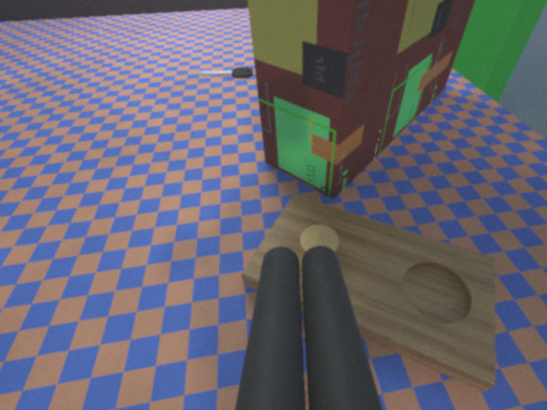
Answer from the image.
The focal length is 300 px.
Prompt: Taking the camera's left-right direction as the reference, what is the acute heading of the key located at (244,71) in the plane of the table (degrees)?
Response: 4

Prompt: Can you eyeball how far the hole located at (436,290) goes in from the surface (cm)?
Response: 0.4

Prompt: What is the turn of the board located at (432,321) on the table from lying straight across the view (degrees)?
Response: 28

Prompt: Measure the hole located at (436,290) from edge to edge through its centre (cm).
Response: 2.8

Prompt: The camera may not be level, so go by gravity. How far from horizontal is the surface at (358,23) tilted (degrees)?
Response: 90

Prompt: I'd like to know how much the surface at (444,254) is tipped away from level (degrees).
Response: 0

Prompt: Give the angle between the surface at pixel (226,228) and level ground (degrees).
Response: 0

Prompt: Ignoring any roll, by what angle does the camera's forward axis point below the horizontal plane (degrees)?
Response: 47

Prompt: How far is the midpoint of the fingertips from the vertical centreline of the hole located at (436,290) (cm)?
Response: 5.9

